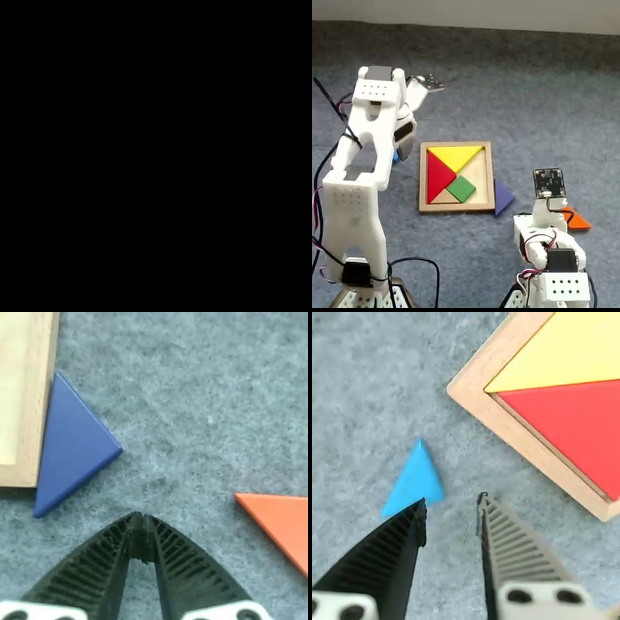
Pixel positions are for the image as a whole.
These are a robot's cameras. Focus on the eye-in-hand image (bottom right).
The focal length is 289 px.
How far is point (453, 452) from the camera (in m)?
0.141
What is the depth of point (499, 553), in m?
0.091
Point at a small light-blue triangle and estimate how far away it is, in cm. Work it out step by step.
Location: (416, 482)
Edges: (399, 476), (443, 499)
Apparent span = √((443 - 399)² + (499 - 476)²) = 50 px
Physical span ≈ 2.7 cm
Distance = focal length · physical span / apparent span = 289 · 2.7 / 50 = 15.6 cm
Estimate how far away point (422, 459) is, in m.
0.139
